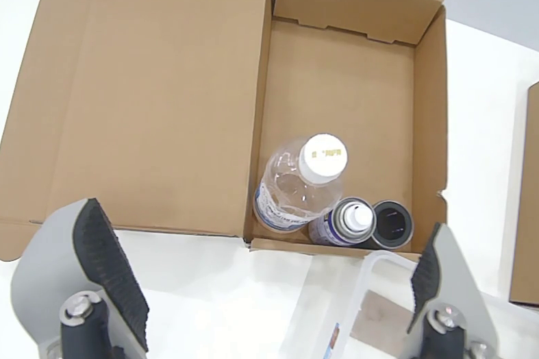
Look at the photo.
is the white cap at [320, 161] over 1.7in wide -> no
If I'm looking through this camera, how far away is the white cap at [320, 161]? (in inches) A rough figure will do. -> 8
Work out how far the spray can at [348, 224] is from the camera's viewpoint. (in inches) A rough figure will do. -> 12
